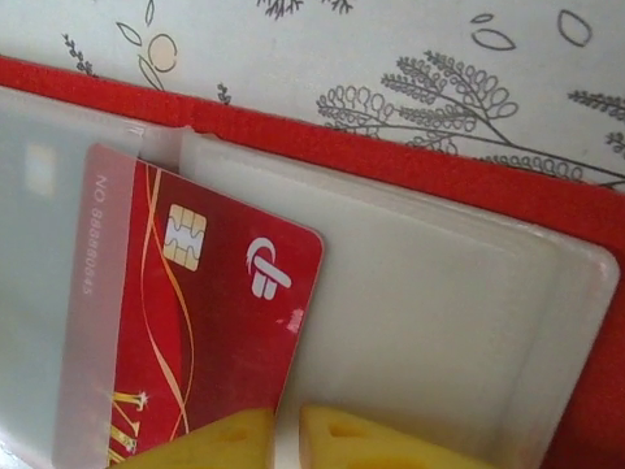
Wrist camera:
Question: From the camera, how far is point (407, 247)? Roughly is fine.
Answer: approximately 82 mm

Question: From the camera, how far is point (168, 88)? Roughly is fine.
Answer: approximately 101 mm

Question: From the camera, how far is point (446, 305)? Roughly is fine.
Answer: approximately 81 mm

